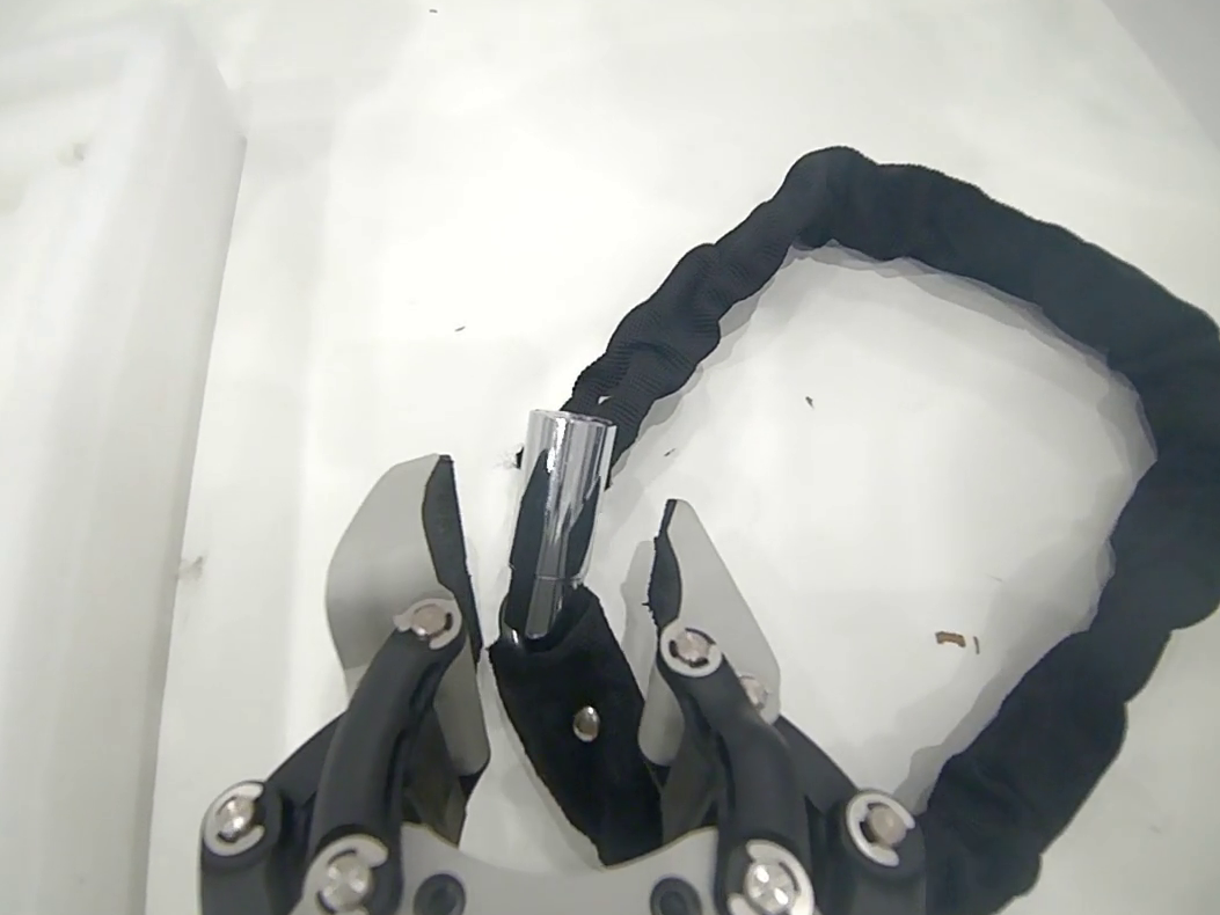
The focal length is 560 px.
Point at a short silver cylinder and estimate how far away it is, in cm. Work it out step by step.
Position in the image: (575, 446)
Edges: (540, 639), (574, 413)
Size in pixels = sqrt((574 - 540)^2 + (639 - 413)^2) = 229 px
Physical size ≈ 4.7 cm
Depth = focal length * physical size / size in pixels = 560 * 4.7 / 229 = 11.5 cm
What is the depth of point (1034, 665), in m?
0.136
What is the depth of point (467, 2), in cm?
23.5
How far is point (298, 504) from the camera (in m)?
0.155
